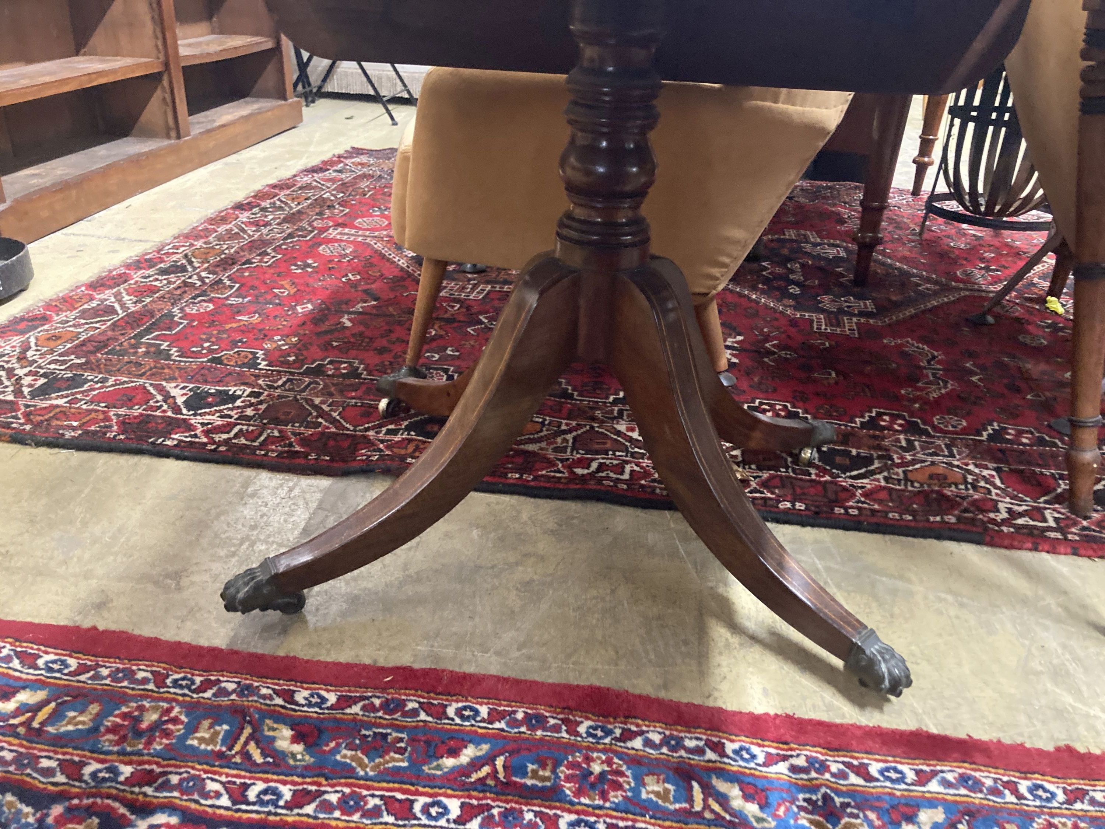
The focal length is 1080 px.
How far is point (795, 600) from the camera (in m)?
1.14
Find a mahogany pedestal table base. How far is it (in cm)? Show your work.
Pixel: (664, 432)
Edge pixels: (239, 576), (830, 438)
Size in the image = √((830 − 239)² + (576 − 438)²) = 607 px
Actual size ≈ 65.8 cm
Depth = focal length × actual size / size in the image = 1080 × 65.8 / 607 = 117.1 cm
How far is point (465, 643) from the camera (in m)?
1.18
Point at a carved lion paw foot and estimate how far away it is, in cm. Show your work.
Pixel: (259, 593)
Edge pixels: (222, 588), (306, 600)
Size in the image = √((306 − 222)² + (600 − 588)²) = 85 px
Actual size ≈ 9.2 cm
Depth = focal length × actual size / size in the image = 1080 × 9.2 / 85 = 116.9 cm
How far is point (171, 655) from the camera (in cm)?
114.6
